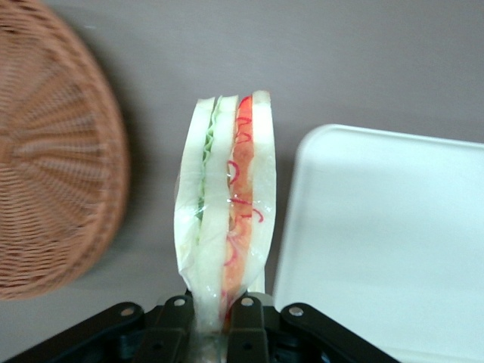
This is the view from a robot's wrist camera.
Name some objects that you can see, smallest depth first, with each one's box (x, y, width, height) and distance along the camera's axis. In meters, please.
1. brown wicker basket: [0, 0, 129, 299], 0.293 m
2. white tray: [275, 125, 209, 238], 0.312 m

